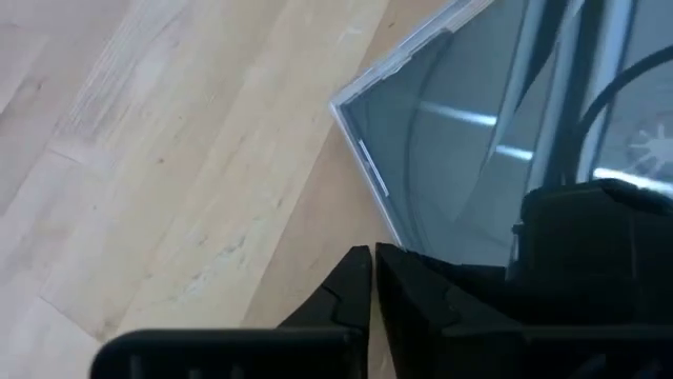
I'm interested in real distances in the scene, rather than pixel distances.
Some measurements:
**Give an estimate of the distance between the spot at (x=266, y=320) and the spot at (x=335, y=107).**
I get 77 millimeters.

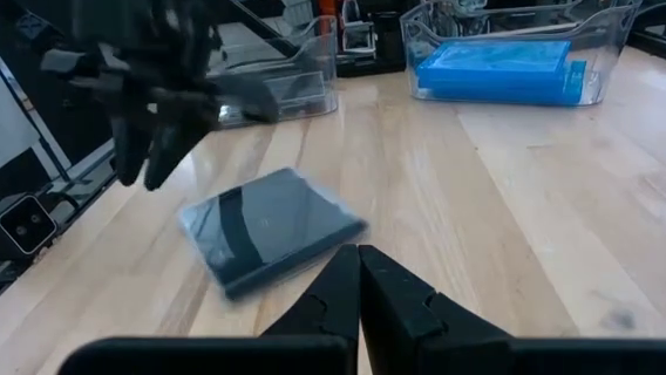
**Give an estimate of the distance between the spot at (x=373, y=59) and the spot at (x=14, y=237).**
I get 564 millimeters.

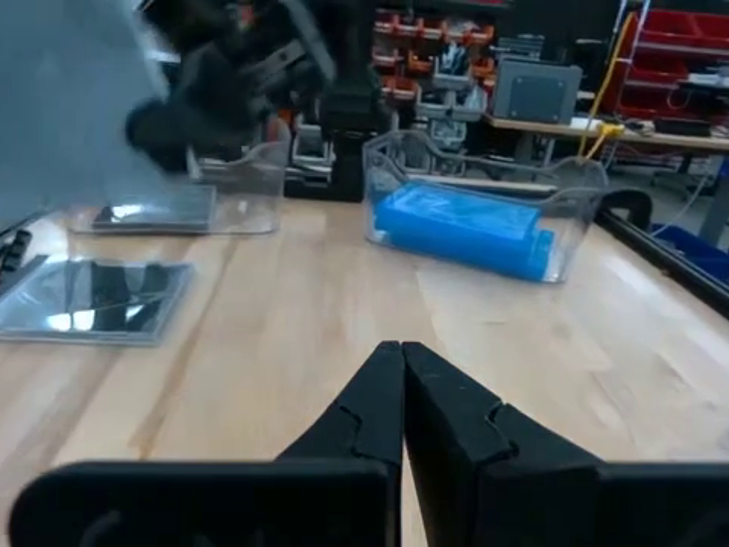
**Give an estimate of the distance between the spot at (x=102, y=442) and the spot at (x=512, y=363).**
I get 284 millimeters.

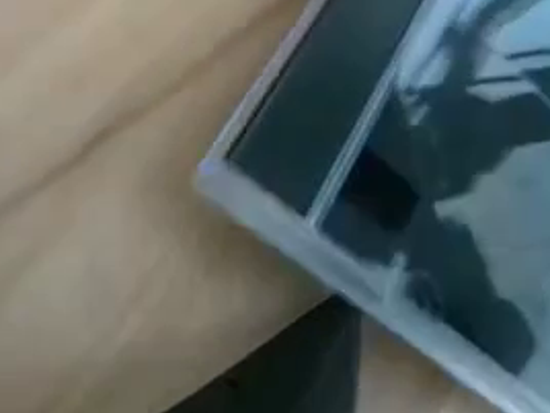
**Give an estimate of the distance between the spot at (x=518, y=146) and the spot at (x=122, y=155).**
I get 75 millimeters.

